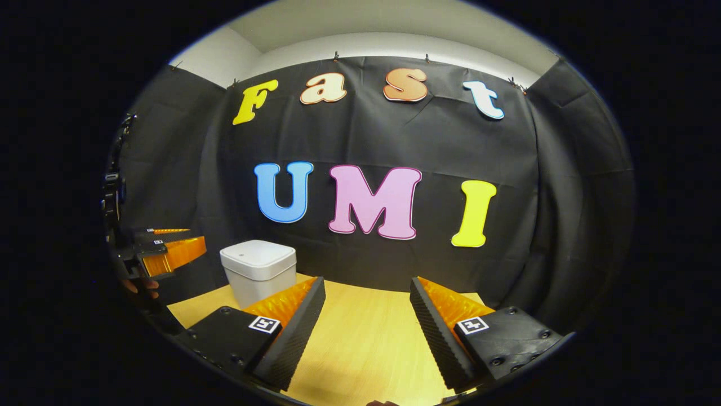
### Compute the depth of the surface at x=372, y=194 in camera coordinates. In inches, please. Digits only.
26.5

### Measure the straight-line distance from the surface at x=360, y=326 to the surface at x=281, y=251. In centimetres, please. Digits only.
40.2

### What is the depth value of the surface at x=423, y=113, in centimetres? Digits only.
59.7

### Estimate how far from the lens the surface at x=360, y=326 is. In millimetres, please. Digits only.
510

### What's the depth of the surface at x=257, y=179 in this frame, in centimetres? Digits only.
75.5

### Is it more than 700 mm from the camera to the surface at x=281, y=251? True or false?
false

